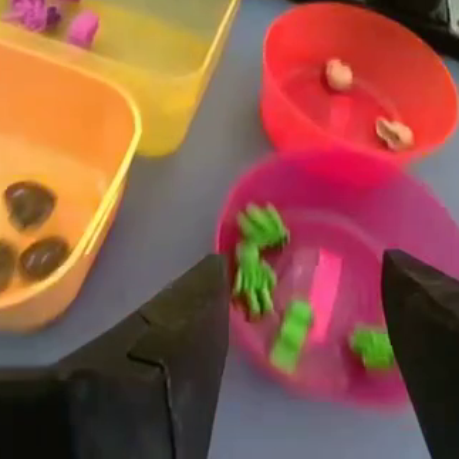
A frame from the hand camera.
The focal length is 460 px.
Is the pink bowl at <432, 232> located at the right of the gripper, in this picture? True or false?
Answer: true
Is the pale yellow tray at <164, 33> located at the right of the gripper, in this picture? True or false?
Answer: false
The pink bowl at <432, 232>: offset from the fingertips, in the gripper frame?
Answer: 7.4 cm to the right / 3.7 cm down / 10.9 cm forward
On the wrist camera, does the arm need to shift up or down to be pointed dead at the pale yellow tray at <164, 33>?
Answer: up
